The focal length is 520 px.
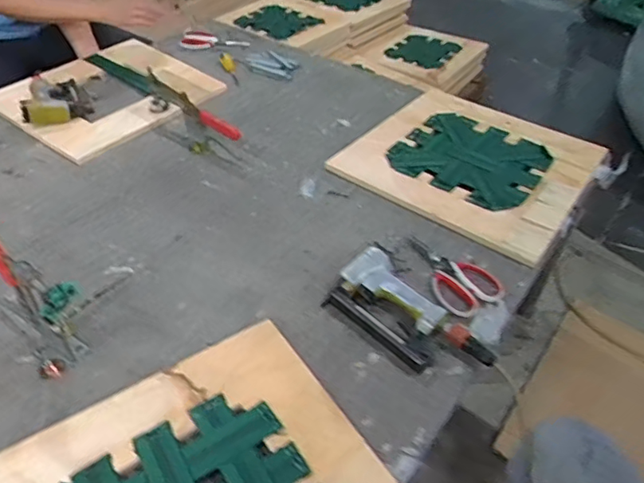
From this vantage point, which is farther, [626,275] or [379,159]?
[626,275]

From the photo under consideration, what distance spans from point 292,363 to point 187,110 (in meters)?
0.652

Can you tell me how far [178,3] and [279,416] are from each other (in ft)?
7.236

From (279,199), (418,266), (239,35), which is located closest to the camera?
(418,266)

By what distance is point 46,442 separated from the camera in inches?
25.02

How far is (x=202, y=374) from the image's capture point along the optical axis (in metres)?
0.700

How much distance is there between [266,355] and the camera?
71.9 cm

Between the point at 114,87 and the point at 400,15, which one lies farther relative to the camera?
the point at 400,15

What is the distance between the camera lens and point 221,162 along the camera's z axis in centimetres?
106.3

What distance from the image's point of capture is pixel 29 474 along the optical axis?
1.989 ft

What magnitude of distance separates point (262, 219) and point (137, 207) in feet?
0.788

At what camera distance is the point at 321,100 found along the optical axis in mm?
1230

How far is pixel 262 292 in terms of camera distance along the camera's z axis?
82.3 cm

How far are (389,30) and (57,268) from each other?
1.769 metres

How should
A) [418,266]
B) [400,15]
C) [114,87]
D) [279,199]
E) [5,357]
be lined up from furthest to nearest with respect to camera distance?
[400,15], [114,87], [279,199], [418,266], [5,357]

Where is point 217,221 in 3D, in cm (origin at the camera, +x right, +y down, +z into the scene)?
(-18.9, -3.7, 93.2)

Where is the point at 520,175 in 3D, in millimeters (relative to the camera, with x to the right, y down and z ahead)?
(385, -128, 1004)

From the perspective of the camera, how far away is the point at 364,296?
2.603 ft

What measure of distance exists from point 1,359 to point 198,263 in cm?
30.8

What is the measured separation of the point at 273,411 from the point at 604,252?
4.196ft

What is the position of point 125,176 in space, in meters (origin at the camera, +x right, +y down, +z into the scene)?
(-0.397, -0.131, 1.045)

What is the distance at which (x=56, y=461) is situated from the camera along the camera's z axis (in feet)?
2.020

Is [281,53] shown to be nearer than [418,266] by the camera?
No
